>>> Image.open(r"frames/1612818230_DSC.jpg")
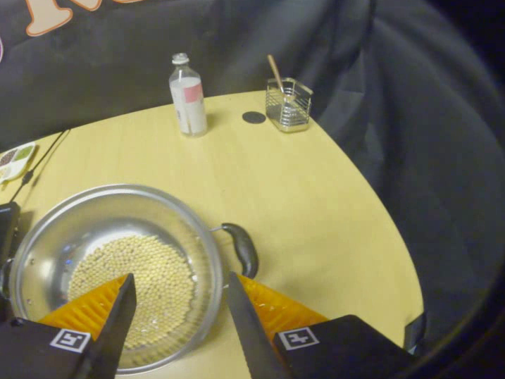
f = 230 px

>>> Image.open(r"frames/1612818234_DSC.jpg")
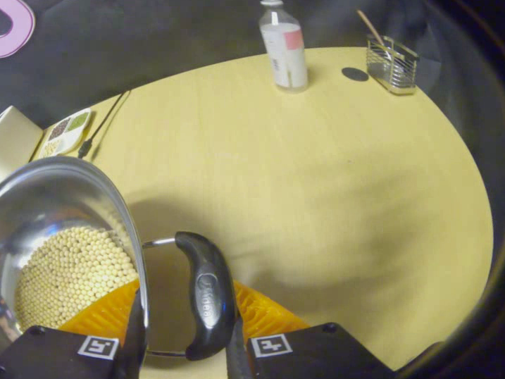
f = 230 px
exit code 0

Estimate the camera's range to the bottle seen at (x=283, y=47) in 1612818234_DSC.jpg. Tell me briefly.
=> Estimated at 10.7 inches.
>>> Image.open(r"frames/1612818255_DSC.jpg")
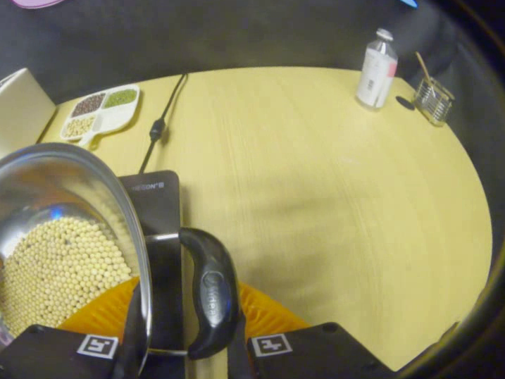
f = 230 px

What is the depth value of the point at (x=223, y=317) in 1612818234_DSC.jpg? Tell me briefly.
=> Close to 3.5 inches.
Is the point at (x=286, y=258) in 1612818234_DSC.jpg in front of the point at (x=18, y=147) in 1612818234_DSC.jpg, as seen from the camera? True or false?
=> true
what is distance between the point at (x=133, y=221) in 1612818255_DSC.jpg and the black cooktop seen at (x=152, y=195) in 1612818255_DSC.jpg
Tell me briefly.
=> About 3.7 inches, straight-line.
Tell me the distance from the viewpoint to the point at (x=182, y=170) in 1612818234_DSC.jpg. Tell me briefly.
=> The depth is 12.2 inches.
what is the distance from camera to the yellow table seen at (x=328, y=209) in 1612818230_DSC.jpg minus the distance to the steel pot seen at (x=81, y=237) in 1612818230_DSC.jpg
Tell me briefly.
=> The yellow table seen at (x=328, y=209) in 1612818230_DSC.jpg is 3.9 inches farther back.
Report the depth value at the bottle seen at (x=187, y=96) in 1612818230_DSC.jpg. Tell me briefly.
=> 14.6 inches or so.
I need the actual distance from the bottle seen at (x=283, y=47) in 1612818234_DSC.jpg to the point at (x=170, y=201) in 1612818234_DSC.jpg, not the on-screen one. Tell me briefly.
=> 11.9 inches
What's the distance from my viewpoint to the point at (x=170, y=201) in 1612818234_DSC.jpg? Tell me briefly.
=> It's 11.2 inches away.
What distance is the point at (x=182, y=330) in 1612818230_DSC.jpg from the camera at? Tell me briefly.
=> 7.8 inches, roughly.
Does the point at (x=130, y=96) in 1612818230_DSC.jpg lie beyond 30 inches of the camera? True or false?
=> false
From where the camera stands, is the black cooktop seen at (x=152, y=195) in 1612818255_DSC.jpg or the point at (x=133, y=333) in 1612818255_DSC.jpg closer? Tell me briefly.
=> The point at (x=133, y=333) in 1612818255_DSC.jpg sits closer.
